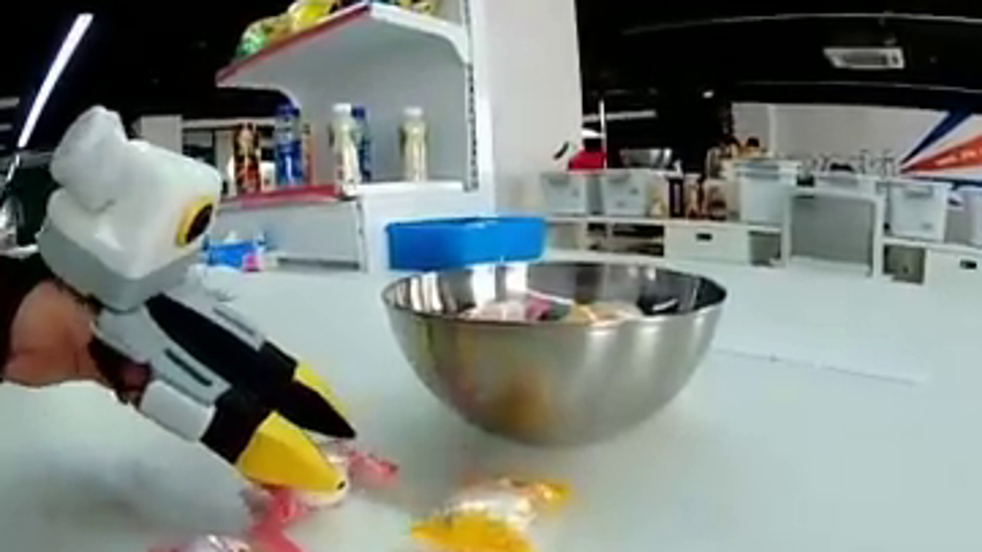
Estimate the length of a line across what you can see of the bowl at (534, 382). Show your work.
Actual span ≈ 15.1 cm
Opposite edges: (406, 353), (703, 353)
Apparent span = 703 - 406 = 297 px
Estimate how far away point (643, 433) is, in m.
0.33
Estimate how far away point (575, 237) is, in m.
2.98
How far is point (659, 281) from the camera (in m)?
0.37
